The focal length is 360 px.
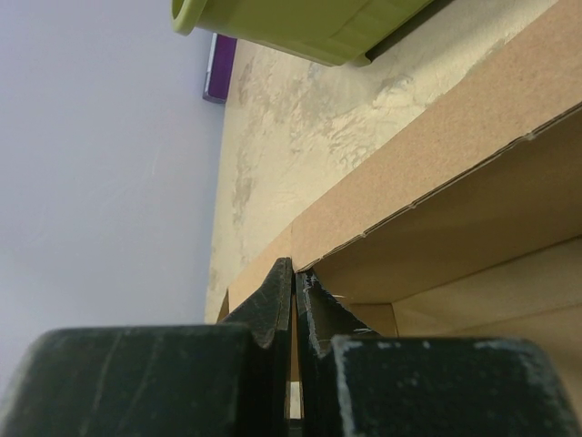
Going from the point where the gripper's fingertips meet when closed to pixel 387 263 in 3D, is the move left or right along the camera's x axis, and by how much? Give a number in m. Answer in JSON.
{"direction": "right", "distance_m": 0.039}

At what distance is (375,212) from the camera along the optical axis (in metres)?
0.11

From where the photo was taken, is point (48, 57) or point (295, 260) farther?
point (48, 57)

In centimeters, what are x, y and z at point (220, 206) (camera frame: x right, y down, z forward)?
(-14.5, -3.3, 67.0)

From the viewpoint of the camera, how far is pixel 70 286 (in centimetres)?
61.2

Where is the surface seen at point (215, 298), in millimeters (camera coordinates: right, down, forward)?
(-146, 132, 637)

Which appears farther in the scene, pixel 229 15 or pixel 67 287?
pixel 67 287

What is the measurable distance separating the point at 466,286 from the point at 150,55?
71.5 centimetres

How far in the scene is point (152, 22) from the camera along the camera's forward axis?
2.281ft

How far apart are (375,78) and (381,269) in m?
0.22

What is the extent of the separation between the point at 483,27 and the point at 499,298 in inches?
6.76

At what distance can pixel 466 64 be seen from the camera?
238 millimetres

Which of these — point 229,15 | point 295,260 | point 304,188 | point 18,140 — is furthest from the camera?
point 18,140

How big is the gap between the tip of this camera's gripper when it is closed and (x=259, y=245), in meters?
0.35

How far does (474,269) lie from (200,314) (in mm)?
616

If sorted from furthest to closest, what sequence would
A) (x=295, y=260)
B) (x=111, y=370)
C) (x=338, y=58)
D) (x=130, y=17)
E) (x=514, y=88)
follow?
1. (x=130, y=17)
2. (x=338, y=58)
3. (x=295, y=260)
4. (x=514, y=88)
5. (x=111, y=370)

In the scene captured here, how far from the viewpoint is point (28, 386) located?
31 millimetres

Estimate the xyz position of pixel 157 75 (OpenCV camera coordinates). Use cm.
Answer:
(-27.6, -29.2, 69.7)

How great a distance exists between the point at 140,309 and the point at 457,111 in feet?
2.27

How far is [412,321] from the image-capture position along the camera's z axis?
25.1cm

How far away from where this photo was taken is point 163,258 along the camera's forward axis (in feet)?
2.26

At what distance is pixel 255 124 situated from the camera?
56.3 cm

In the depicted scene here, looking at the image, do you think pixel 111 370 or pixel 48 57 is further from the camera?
pixel 48 57

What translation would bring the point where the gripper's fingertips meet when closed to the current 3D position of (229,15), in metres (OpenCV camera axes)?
(-0.047, -0.164, 0.100)

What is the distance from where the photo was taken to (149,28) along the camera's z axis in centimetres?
69.2

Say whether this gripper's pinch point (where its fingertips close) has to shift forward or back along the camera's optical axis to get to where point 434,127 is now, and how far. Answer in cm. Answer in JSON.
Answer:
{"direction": "back", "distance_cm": 5.5}

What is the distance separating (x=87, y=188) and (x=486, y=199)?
68.1 cm
